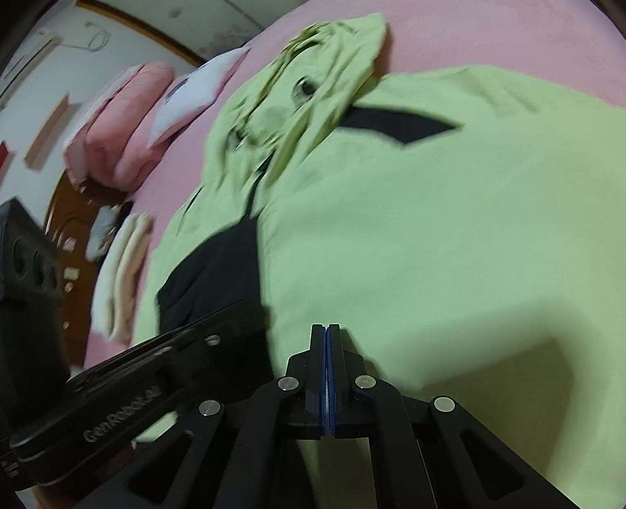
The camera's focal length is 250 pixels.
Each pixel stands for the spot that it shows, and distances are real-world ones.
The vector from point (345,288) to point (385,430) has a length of 7.4 centimeters.
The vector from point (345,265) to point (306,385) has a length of 6.3 centimeters.
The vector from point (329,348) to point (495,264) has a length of 7.6 centimeters.
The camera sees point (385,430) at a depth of 5.1 centimeters.
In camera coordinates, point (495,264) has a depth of 8.3 centimeters.
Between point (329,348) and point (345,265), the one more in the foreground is point (329,348).
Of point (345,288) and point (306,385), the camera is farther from point (345,288).
